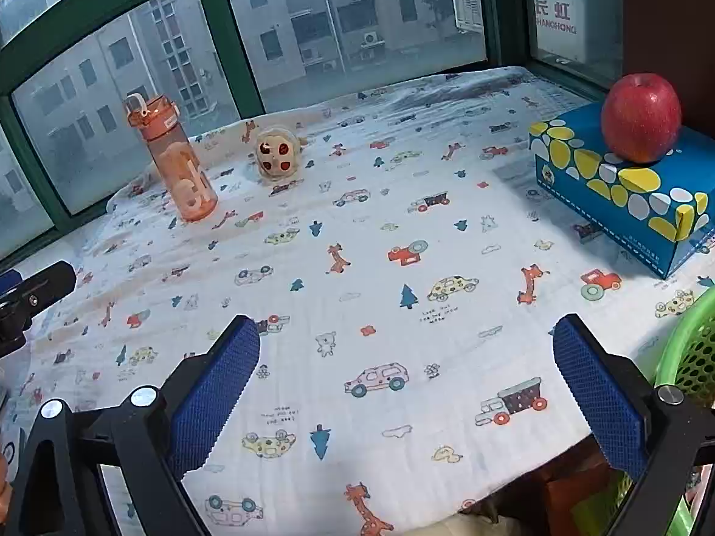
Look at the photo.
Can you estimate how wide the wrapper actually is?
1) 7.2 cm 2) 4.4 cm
1)
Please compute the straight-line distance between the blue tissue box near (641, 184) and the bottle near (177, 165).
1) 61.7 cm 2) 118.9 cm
1)
